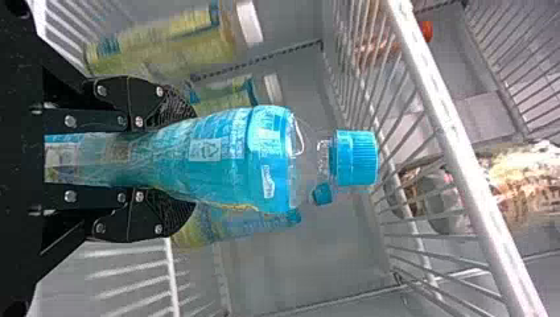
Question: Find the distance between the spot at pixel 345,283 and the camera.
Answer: 47.8 cm.

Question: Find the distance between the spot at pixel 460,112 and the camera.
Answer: 51.1 cm.

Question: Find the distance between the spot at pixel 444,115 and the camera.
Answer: 16.9 cm.

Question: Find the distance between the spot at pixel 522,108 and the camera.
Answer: 48.5 cm.

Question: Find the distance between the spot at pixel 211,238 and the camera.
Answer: 35.6 cm.

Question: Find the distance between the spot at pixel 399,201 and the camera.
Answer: 32.2 cm.

